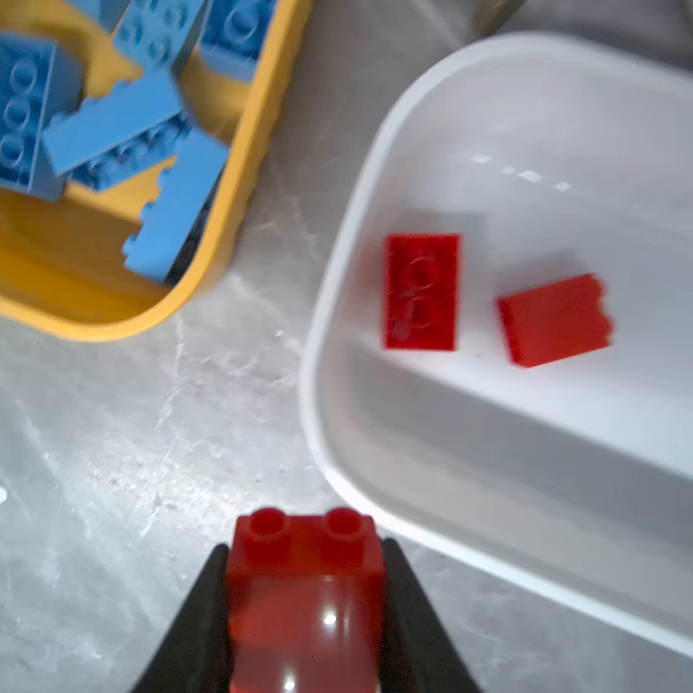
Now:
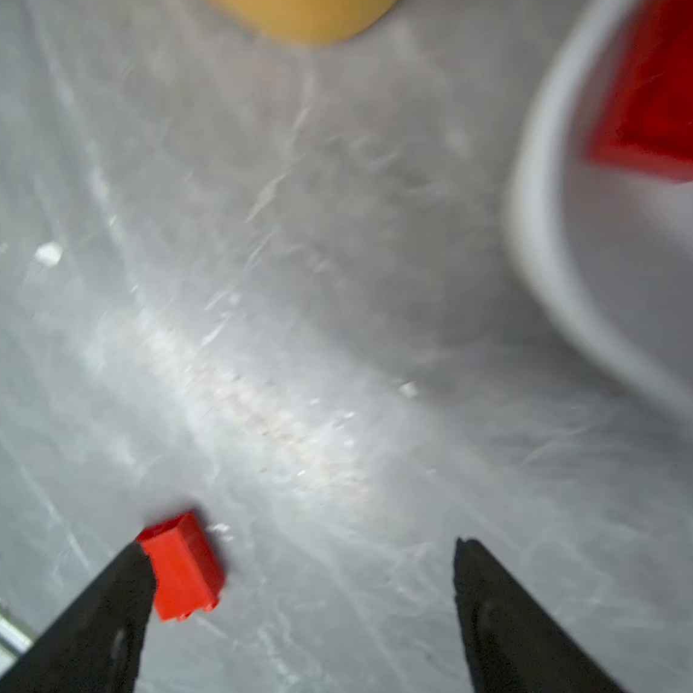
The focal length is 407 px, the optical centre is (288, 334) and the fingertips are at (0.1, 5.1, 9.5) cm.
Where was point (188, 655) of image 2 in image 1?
out of view
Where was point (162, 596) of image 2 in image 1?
out of view
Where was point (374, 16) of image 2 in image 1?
[214, 279]
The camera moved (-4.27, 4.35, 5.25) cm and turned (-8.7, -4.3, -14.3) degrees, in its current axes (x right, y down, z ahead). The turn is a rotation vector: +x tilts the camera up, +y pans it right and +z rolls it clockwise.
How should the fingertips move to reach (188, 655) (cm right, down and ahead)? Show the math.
Same point in image 1: out of view, so can't triangulate
Depth ≈ 21.6 cm
Right of the camera ≈ -5.4 cm
Down from the camera ≈ 16.0 cm
From the fingertips = (right, down, depth) - fingertips = (-5.4, 16.0, 21.6) - (0.1, 5.1, 9.5) = (-5.5, 10.9, 12.1) cm
Between the fingers? no
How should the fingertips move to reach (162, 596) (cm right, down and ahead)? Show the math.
Same point in image 1: out of view, so can't triangulate
Depth ≈ 19.6 cm
Right of the camera ≈ -6.1 cm
Down from the camera ≈ 11.8 cm
From the fingertips = (right, down, depth) - fingertips = (-6.1, 11.8, 19.6) - (0.1, 5.1, 9.5) = (-6.2, 6.7, 10.1) cm
Between the fingers? no
